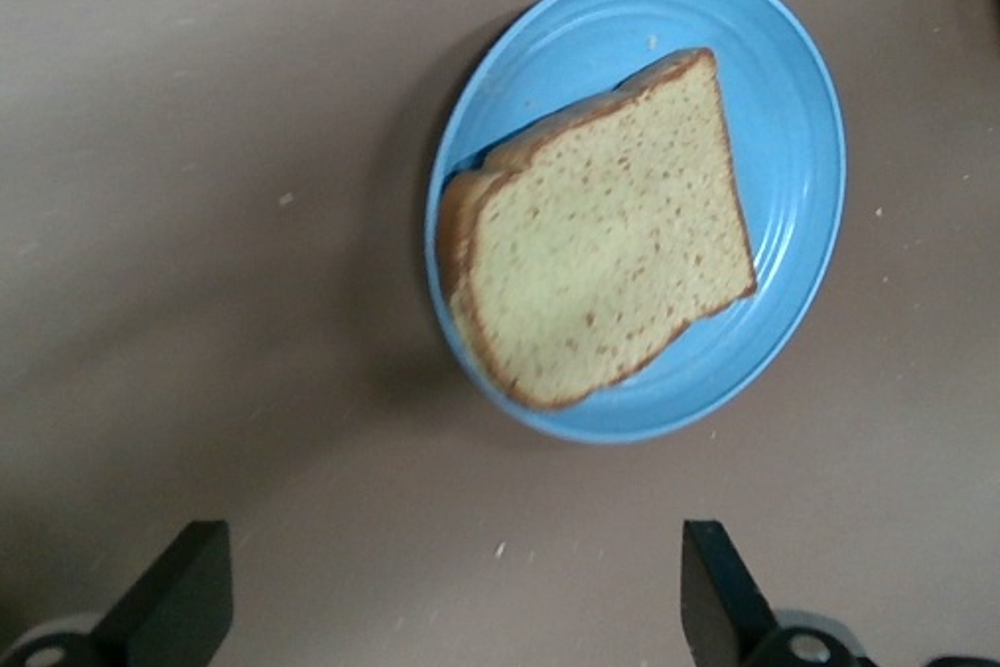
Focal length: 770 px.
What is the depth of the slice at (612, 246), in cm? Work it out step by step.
Real span ≈ 10.6 cm
Edge pixels: (548, 119), (664, 346)
Apparent span = √((664 − 548)² + (346 − 119)²) = 255 px
Distance = focal length × real span / apparent span = 770 × 10.6 / 255 = 32.0 cm
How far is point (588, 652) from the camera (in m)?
0.39
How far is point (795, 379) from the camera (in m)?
0.40
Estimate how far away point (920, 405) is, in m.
0.45
